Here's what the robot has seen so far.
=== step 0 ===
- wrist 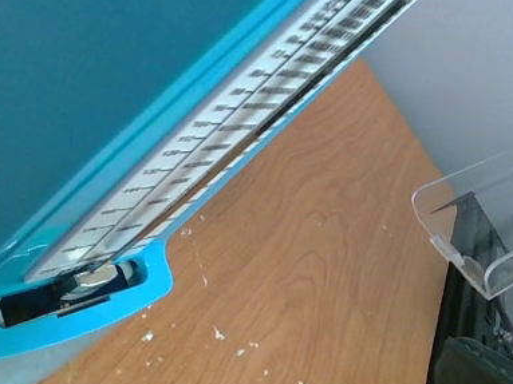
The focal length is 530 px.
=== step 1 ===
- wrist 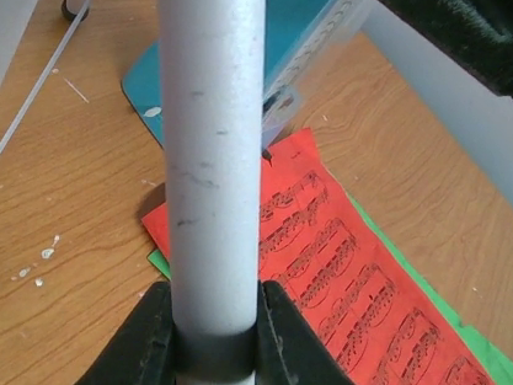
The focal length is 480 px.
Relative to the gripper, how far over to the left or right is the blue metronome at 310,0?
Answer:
Right: 5.3 centimetres
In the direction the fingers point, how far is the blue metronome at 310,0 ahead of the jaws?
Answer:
20.1 centimetres
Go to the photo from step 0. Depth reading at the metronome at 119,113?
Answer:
10.0 centimetres
